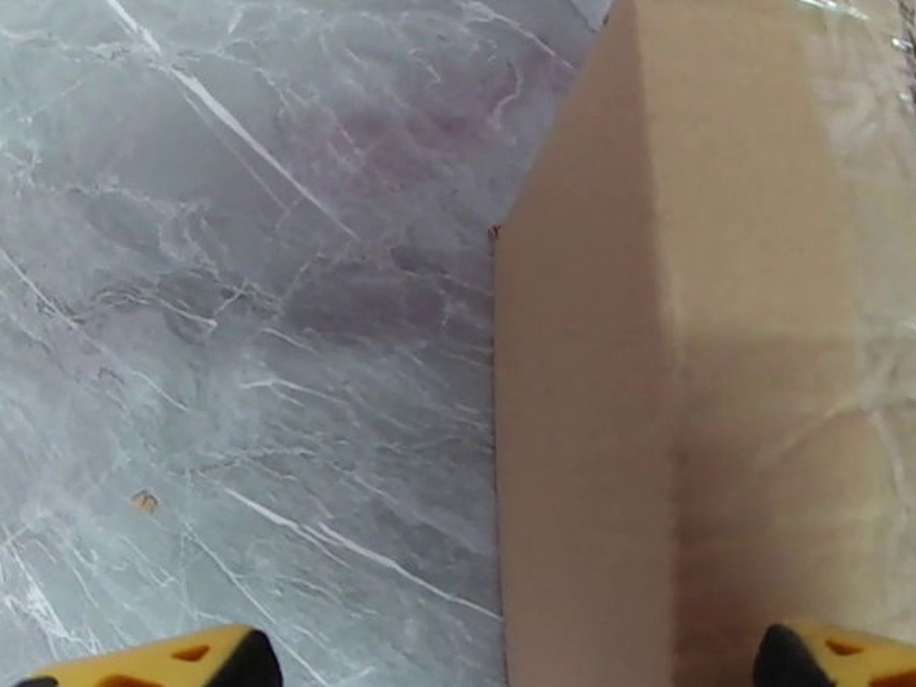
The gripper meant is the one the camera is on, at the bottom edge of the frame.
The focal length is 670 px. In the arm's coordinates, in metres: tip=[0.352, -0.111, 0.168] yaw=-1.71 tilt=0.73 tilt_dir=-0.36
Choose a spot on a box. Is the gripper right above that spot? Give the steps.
Box: at (744, 341)
Where the gripper would land: (443, 554)
Gap right in the picture ≈ 0.036 m
Gap up in the picture ≈ 0.052 m
Picture right, in the arm's axes = (cos(yaw), sin(yaw)) = (cos(-1.71), sin(-1.71)) = (-0.139, -0.990)
Picture up, in the arm's axes = (-sin(yaw), cos(yaw)) = (0.990, -0.139)
Move = gap right × picture right + gap up × picture up = 0.036 × (-0.139, -0.990) + 0.052 × (0.990, -0.139) = (0.046, -0.043) m
Target = tip + move = (0.352, -0.111) + (0.046, -0.043) = (0.398, -0.154) m
Distance to move = √(0.046² + (-0.043)²) = 0.063 m
Lined up (within 0.02 m)? 0.063 ≥ 0.02, so no
